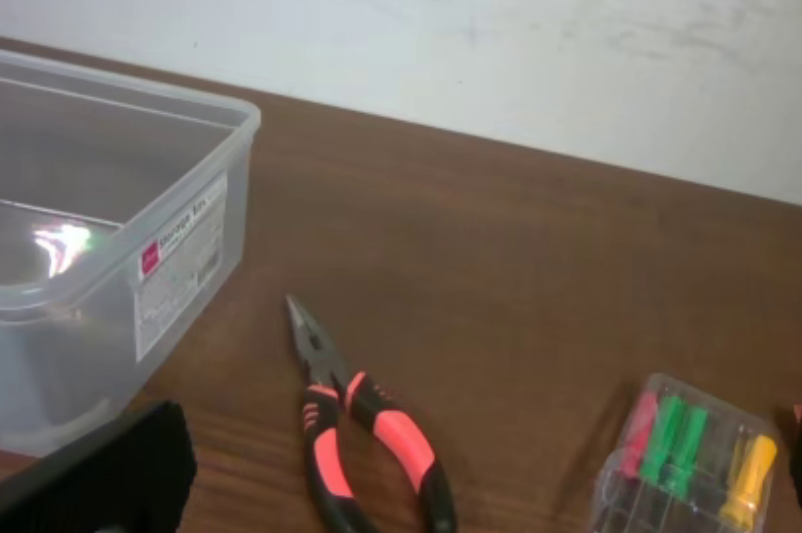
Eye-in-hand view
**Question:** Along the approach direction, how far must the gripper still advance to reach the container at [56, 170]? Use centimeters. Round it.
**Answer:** ~29 centimeters

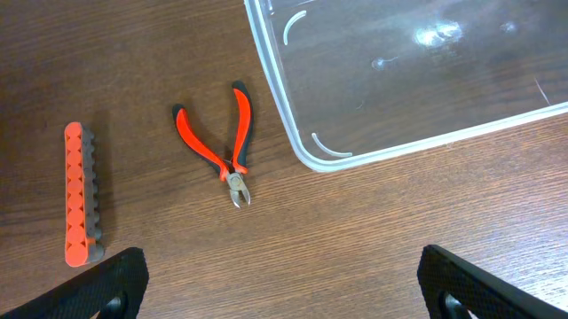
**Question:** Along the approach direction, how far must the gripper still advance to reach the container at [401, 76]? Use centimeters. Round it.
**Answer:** ~19 centimeters

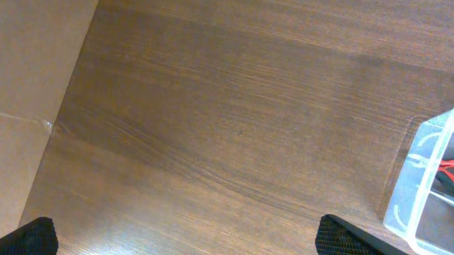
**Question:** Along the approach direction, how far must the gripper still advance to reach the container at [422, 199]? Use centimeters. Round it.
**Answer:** ~17 centimeters

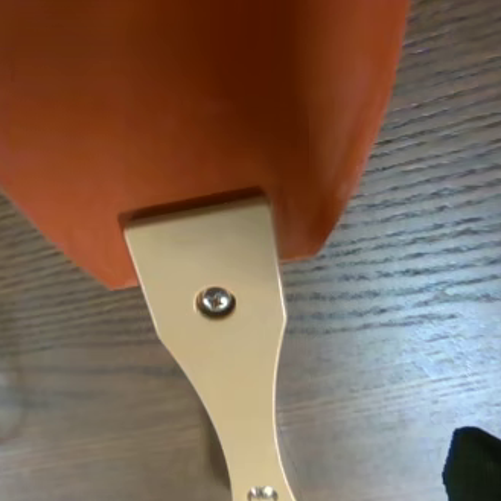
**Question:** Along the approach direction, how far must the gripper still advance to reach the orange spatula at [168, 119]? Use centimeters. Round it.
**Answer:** ~3 centimeters

